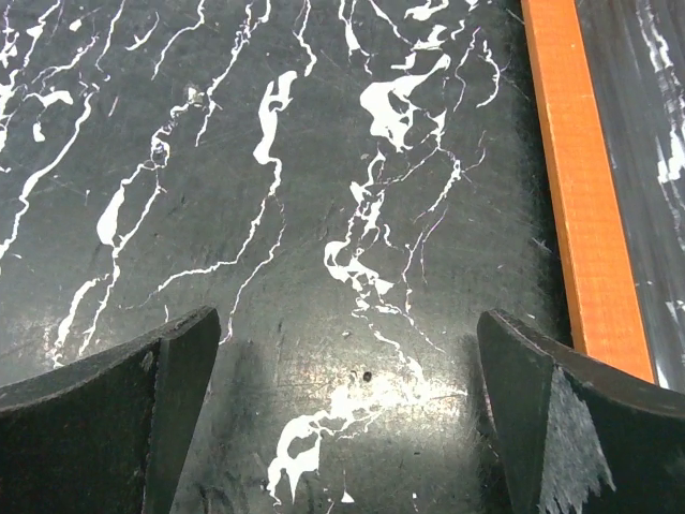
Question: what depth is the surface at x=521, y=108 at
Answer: Roughly 204 millimeters from the viewpoint.

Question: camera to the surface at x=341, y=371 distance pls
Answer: The camera is 168 millimeters from the surface at x=341, y=371.

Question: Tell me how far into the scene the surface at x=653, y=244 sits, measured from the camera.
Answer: Somewhere near 171 millimeters.

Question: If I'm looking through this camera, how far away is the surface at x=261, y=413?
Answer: Its depth is about 165 millimeters.

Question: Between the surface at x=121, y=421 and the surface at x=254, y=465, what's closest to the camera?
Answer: Pretty sure it's the surface at x=121, y=421.

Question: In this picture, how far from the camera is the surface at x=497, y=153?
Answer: 196 millimeters or so.

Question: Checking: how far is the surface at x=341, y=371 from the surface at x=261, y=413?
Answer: About 32 millimeters, straight-line.

